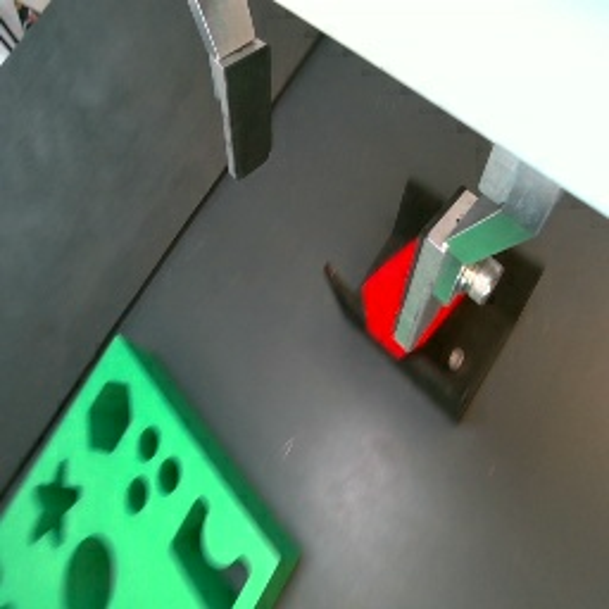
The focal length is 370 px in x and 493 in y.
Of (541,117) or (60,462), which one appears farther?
(60,462)

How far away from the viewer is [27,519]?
0.339m

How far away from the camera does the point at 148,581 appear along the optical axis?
285 mm

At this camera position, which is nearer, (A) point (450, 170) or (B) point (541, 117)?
(B) point (541, 117)

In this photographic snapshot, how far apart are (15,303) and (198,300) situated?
0.194 m

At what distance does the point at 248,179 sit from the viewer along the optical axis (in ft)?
1.437

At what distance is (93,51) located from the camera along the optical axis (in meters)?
0.388

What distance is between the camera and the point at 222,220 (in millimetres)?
433

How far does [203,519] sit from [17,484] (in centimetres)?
26.0

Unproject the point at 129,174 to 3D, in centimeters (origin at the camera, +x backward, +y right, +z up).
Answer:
(-41.4, -18.7, 11.1)

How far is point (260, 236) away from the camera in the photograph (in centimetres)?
40.9

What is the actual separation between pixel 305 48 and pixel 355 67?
67mm

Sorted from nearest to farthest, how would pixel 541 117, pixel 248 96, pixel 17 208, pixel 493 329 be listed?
pixel 541 117 < pixel 248 96 < pixel 493 329 < pixel 17 208

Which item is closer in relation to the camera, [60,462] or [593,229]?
[593,229]

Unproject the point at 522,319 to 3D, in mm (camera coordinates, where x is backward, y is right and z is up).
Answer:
(-300, 183, -8)

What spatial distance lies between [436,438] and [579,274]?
0.152 m

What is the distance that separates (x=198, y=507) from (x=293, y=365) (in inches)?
4.85

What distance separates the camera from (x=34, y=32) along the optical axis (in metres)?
0.372

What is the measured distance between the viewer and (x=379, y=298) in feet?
0.829

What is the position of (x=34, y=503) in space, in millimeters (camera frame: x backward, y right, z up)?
(-342, -243, -136)

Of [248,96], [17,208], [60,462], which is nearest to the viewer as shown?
[248,96]

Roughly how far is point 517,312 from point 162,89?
391 millimetres

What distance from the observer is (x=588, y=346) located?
0.279 meters
